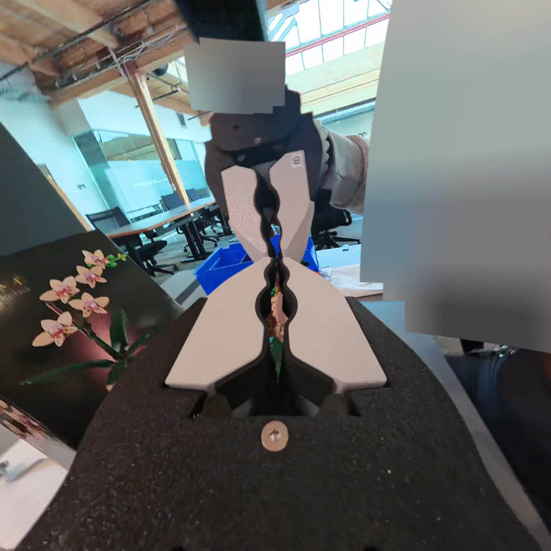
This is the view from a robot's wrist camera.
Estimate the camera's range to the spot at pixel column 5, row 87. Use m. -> 3.401 m
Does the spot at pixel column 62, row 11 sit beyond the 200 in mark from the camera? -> no
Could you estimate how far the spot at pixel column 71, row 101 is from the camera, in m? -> 4.205 m
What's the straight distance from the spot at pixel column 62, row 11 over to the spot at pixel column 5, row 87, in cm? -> 158.7 cm
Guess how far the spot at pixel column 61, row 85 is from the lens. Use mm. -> 3983 mm
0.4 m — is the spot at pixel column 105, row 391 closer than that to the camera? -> yes
